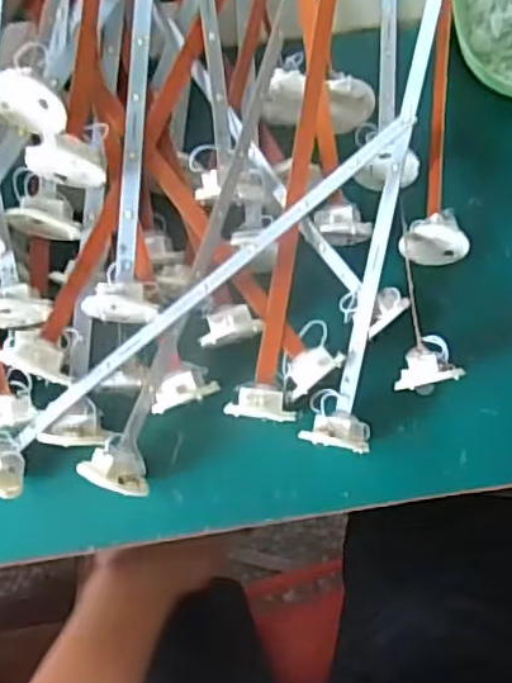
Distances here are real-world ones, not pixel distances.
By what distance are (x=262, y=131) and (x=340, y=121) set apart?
48 millimetres

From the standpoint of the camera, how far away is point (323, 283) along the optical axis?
0.42 m

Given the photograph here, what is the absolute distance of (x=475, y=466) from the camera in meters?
0.40

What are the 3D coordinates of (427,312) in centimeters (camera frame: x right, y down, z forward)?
(10.4, -1.6, 43.6)

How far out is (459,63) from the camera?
46.8cm

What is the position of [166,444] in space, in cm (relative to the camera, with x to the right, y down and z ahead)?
(-5.0, 6.1, 42.3)

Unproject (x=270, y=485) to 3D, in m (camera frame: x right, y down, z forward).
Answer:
(0.009, 0.084, 0.412)

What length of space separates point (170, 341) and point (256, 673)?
1.143 ft

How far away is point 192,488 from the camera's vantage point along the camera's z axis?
1.361ft

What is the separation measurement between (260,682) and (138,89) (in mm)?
466

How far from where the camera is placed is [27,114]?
414mm

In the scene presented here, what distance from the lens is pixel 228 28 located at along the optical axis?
49.0cm

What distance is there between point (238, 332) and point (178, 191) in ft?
0.28

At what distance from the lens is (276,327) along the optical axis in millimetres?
409

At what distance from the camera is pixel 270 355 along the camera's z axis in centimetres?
40.7

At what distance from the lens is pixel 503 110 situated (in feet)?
1.50
